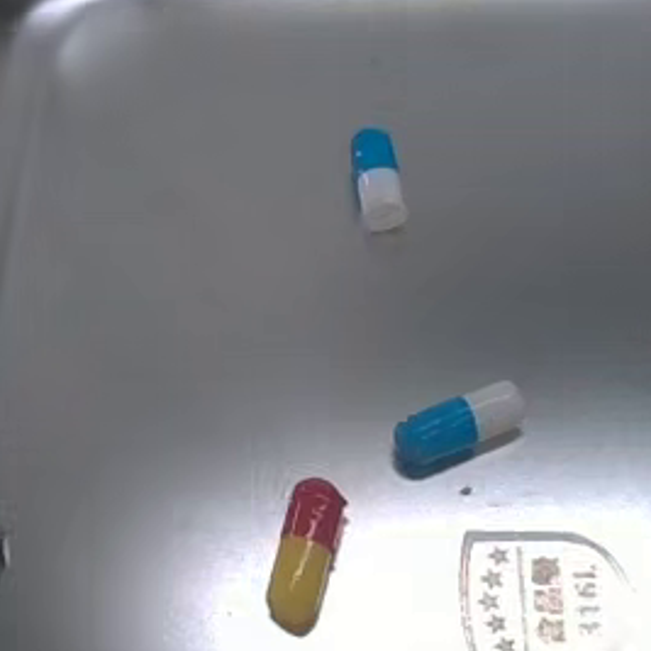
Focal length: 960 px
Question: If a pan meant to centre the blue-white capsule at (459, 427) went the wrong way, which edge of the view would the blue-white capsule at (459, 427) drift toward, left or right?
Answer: right

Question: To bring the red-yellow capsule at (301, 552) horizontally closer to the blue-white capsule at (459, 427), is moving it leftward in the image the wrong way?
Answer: yes

